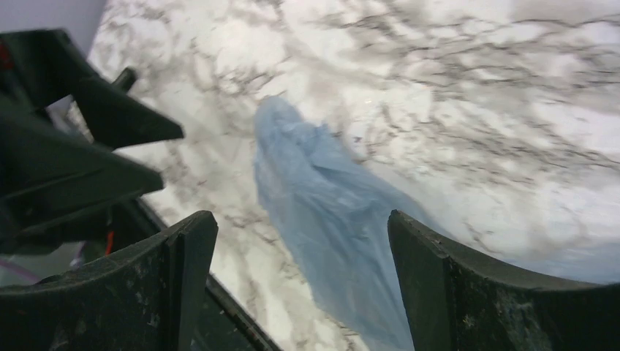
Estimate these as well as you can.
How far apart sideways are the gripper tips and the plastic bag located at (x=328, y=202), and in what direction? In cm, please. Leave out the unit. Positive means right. +1.9
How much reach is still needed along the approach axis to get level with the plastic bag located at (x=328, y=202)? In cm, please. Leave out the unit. 6.8
